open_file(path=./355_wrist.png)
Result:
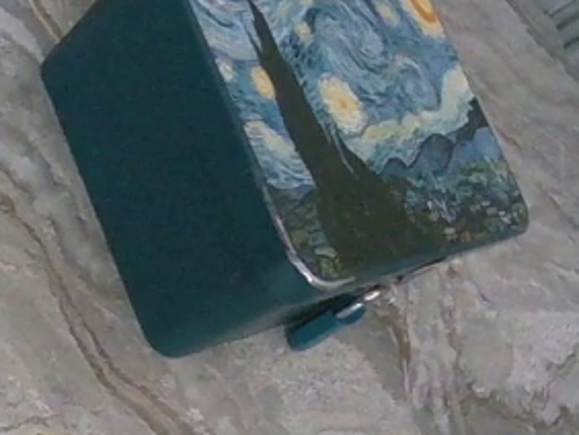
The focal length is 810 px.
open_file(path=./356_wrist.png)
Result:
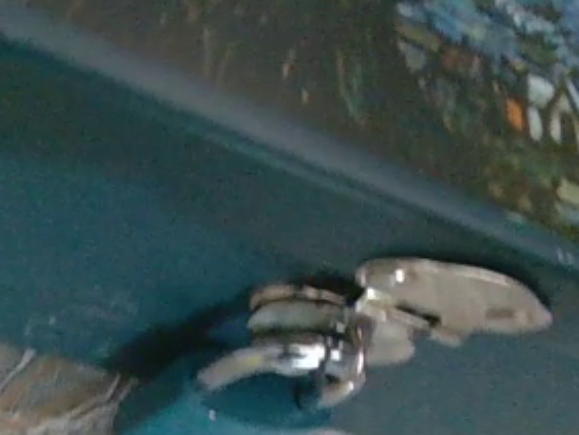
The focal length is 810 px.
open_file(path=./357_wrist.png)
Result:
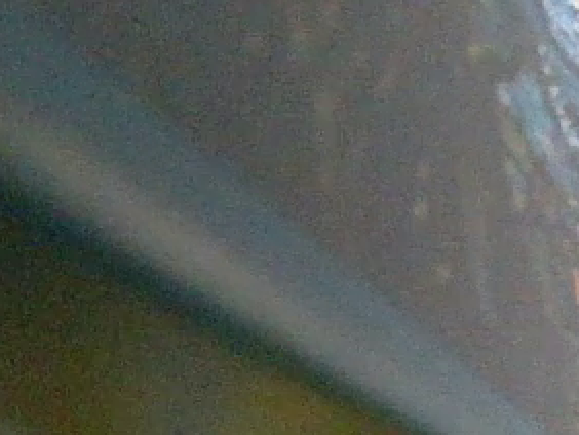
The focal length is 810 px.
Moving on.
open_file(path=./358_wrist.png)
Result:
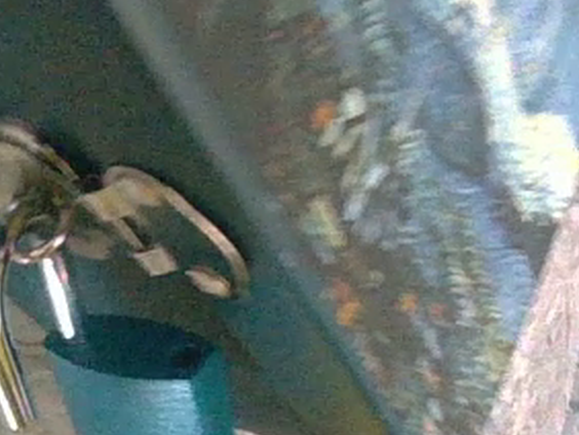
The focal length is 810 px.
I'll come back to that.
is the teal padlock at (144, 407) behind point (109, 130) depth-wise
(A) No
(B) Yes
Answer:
B
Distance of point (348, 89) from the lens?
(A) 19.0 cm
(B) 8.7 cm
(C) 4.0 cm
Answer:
B
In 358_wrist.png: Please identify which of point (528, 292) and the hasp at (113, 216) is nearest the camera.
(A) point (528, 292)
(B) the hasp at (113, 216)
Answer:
B
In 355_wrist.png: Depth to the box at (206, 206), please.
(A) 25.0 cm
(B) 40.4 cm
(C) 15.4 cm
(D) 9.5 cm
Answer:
A
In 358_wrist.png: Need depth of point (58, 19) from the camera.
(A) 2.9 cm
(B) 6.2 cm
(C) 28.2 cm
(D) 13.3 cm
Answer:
B
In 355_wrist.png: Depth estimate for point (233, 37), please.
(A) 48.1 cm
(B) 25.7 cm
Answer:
B
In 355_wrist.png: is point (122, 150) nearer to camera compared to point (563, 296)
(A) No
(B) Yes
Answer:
B
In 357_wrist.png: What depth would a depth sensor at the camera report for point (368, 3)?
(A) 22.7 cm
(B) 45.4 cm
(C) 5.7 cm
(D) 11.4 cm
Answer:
C
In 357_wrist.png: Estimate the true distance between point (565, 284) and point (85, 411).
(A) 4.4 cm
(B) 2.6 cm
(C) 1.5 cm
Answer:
A
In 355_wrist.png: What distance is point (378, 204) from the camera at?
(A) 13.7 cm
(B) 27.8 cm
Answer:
B
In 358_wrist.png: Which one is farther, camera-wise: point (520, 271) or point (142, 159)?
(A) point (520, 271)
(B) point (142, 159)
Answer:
A
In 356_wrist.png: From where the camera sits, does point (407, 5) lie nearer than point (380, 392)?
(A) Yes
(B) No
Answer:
A
